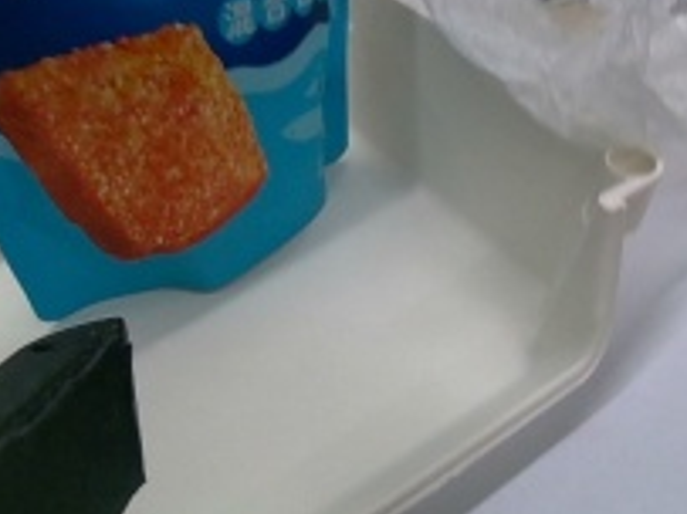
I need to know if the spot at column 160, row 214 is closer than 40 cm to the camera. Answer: yes
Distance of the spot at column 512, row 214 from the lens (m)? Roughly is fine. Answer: Approximately 0.30 m.
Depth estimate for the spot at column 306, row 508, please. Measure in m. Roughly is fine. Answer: The depth is 0.24 m.
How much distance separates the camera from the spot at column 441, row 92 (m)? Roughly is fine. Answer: The spot at column 441, row 92 sits about 0.32 m away.
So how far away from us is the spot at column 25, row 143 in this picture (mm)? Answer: 237 mm from the camera.
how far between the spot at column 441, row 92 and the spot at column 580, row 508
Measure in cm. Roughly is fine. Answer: I'd say 18 cm.
